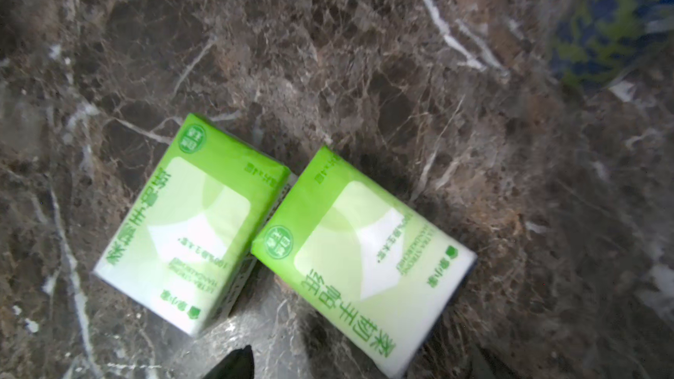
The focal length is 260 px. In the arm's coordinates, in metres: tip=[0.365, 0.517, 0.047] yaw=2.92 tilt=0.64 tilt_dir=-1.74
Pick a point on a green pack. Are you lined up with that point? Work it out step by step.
Green pack: at (377, 268)
Spot straight below the gripper: (358, 358)
Gap right in the image ≈ 0.008 m
Gap up in the image ≈ 0.030 m
Image right, in the arm's axes = (cos(yaw), sin(yaw)) = (cos(2.92), sin(2.92)) = (-0.976, 0.220)
Image up, in the arm's axes = (-sin(yaw), cos(yaw)) = (-0.220, -0.976)
Move = gap right · image right + gap up · image up = 0.008 · (-0.976, 0.220) + 0.030 · (-0.220, -0.976) = (-0.014, -0.028) m
Target = tip + move = (0.365, 0.517) + (-0.014, -0.028) = (0.351, 0.489) m
Length of the move = √((-0.014)² + (-0.028)²) = 0.031 m
Lined up (within 0.02 m)? 0.031 ≥ 0.02, so no
